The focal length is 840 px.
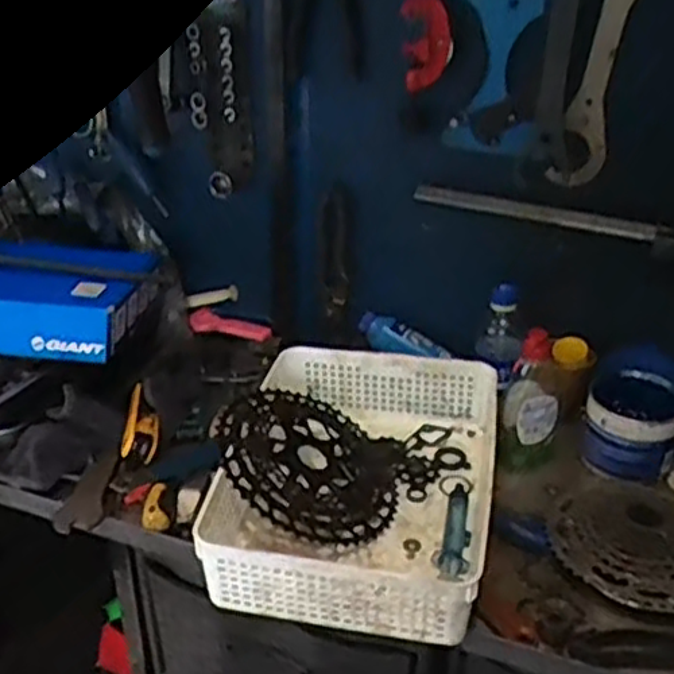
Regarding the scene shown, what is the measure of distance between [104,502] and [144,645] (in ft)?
0.694

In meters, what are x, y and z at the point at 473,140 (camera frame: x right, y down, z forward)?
(0.153, -0.219, 0.945)

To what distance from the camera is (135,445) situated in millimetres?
935

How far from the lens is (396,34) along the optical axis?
915 millimetres

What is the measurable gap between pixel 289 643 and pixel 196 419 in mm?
297

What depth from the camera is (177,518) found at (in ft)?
2.884

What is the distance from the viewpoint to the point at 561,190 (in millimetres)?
931

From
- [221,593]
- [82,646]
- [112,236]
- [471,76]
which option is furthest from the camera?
[82,646]

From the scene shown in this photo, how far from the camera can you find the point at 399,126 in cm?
96.5

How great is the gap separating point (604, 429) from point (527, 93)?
1.221ft

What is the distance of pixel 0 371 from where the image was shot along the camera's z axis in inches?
36.79

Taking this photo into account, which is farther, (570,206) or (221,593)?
(570,206)

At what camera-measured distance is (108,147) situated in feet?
3.685

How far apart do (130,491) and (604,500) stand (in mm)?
496

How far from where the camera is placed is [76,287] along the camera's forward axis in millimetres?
948

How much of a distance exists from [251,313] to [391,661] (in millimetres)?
550

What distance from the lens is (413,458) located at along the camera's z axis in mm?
916

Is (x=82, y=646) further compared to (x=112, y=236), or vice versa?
(x=82, y=646)

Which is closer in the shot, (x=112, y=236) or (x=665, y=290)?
(x=665, y=290)

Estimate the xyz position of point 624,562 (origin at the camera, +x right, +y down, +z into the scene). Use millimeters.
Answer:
(265, 208, 774)

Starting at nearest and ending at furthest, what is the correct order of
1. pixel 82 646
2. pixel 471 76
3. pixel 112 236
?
1. pixel 471 76
2. pixel 112 236
3. pixel 82 646

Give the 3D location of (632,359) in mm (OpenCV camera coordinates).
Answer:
(344, 26, 978)

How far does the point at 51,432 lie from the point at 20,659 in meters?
0.572
